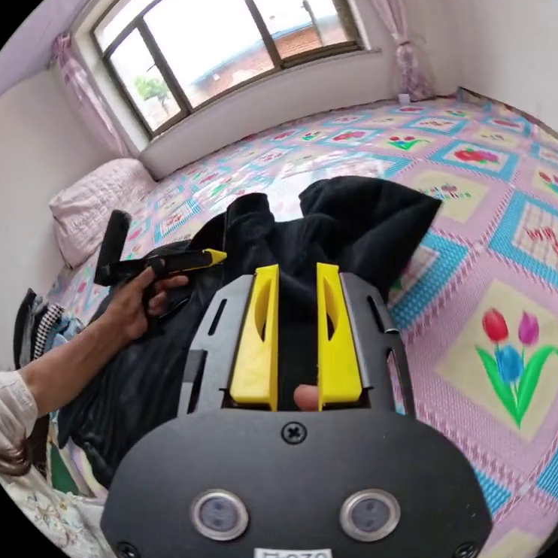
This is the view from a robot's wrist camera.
1. Distance from camera: which is greater, pixel 283,144 or pixel 299,102?
(1) pixel 299,102
(2) pixel 283,144
(1)
2. Distance from camera: which is greater, pixel 155,402 or pixel 146,159?
(1) pixel 155,402
(2) pixel 146,159
(2)
3. Tell me the distance from the viewpoint to pixel 300,144.
(1) 201 centimetres
(2) 94 centimetres
(2)
4. Distance of pixel 283,144 relative to pixel 289,142?
(1) 4 centimetres
(2) 2 centimetres
(1)
